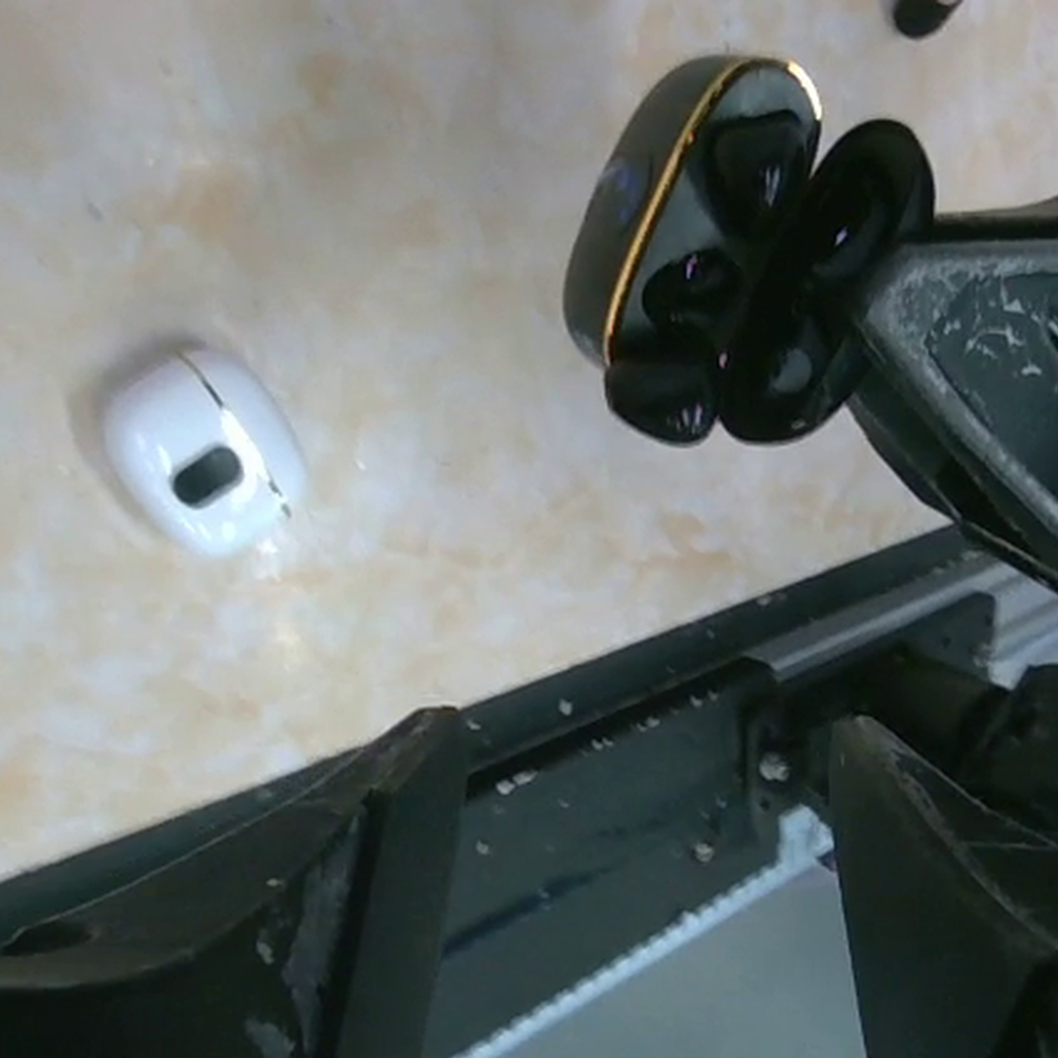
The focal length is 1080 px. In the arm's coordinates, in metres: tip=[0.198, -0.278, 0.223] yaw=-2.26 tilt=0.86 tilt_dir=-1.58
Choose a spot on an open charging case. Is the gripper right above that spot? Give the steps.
Open charging case: at (698, 237)
Going straight down, the gripper lands at: (154, 477)
Gap right in the image ~ 0.035 m
Gap up in the image ~ 0.063 m
Image right, in the arm's axes = (cos(yaw), sin(yaw)) = (cos(-2.26), sin(-2.26)) = (-0.636, -0.772)
Image up, in the arm's axes = (-sin(yaw), cos(yaw)) = (0.772, -0.636)
Move = gap right * image right + gap up * image up = 0.035 * (-0.636, -0.772) + 0.063 * (0.772, -0.636) = (0.026, -0.067) m
Goal = tip + move = (0.198, -0.278) + (0.026, -0.067) = (0.224, -0.345) m
Length of the move = sqrt(0.026**2 + (-0.067)**2) = 0.072 m
Lined up (within 0.02 m)? 0.072 >= 0.02, so no
